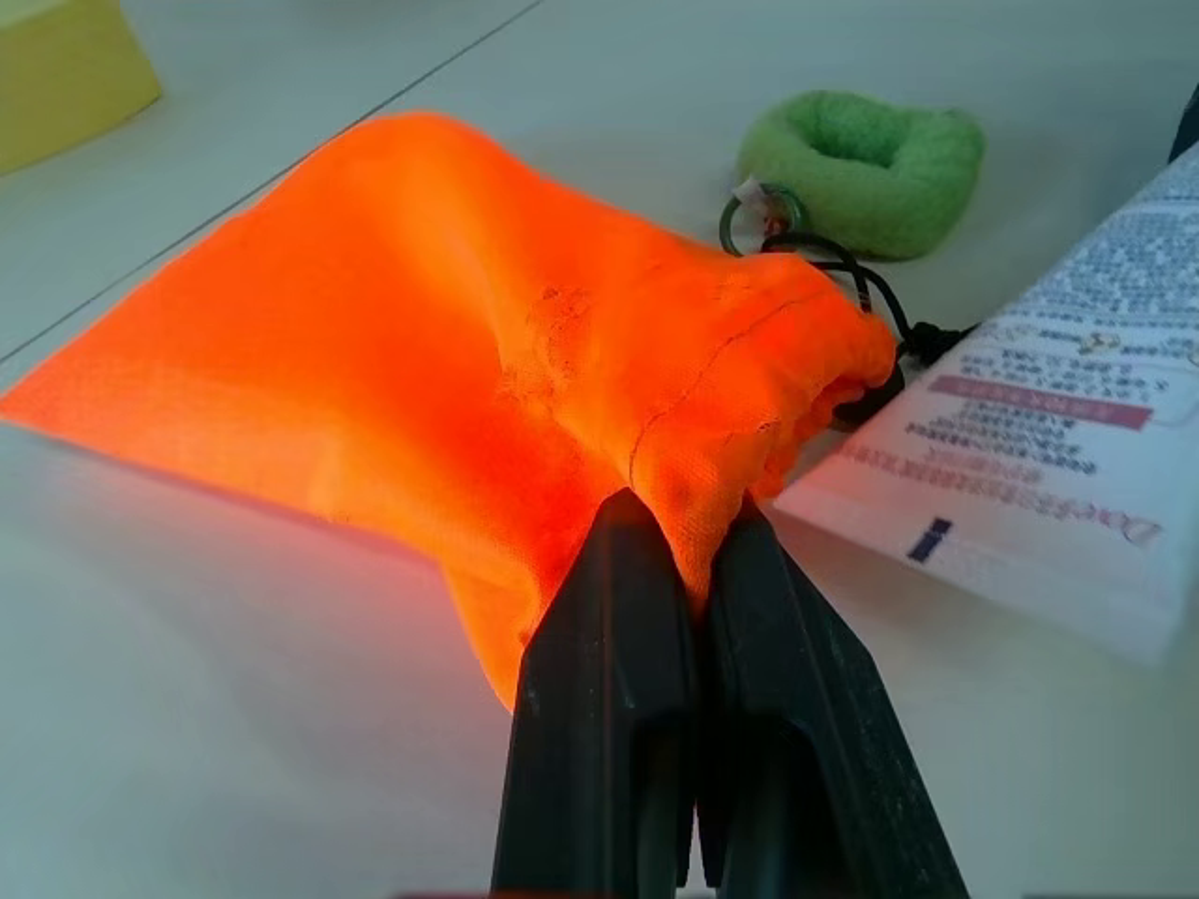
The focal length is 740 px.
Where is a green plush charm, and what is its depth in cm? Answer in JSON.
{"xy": [881, 173], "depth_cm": 20.4}
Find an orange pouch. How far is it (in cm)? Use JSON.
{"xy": [531, 309], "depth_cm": 12.6}
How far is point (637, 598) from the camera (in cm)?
6.9
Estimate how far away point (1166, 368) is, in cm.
13.6
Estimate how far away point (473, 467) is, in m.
0.121
